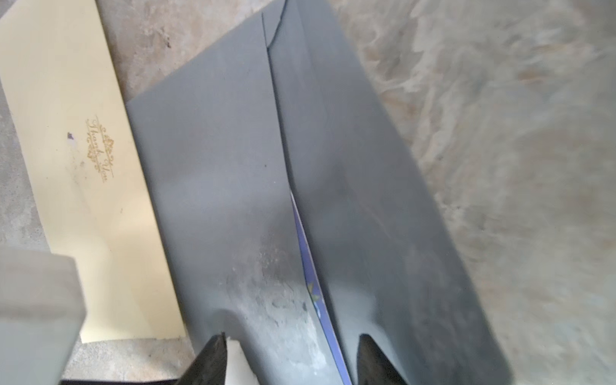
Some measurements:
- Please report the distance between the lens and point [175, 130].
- Roughly 13 centimetres from the viewpoint.
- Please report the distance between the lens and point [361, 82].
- Roughly 10 centimetres from the viewpoint.
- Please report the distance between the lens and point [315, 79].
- Roughly 11 centimetres from the viewpoint.
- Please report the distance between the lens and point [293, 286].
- Roughly 12 centimetres from the viewpoint.
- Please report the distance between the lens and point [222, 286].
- Roughly 13 centimetres from the viewpoint.
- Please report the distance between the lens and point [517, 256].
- Roughly 9 centimetres from the viewpoint.
